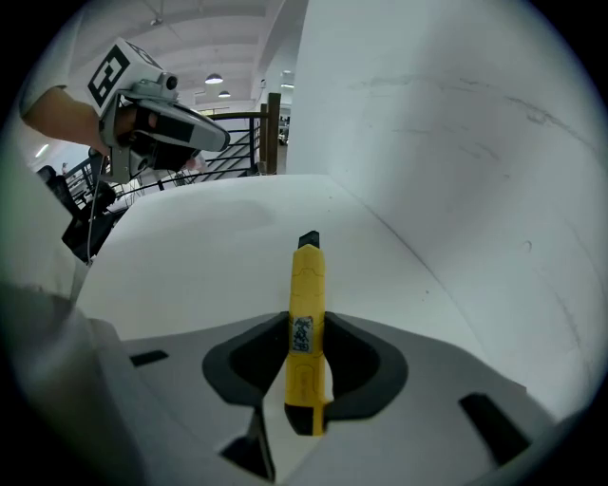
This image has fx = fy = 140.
Next, the distance between the yellow utility knife located at (x=307, y=332) and the white table located at (x=209, y=255). Report lengths in cm. Digits only.

16.6

Tell me how far into the scene the yellow utility knife located at (x=307, y=332) sits, measured from the camera. Report lengths in cm. Digits only.

9.8

Is the white table located at (x=209, y=255) farther from the camera than the spot at (x=392, y=260), or is it the other way around?

spot at (x=392, y=260)

Of the spot at (x=400, y=275) and the spot at (x=361, y=312), which has the smaller depth?

spot at (x=361, y=312)

Depth to the spot at (x=221, y=139), please. Report lengths in cm. Digits only.

11.3

Can you tell how far the spot at (x=413, y=131) is from the camera in cm? Digits only.

17.8

Could you check if the spot at (x=407, y=310) is closer to the camera than 7 cm? (yes/no)

no

How far from the camera would you say the spot at (x=283, y=205) is in cm? Digits only.

28.9

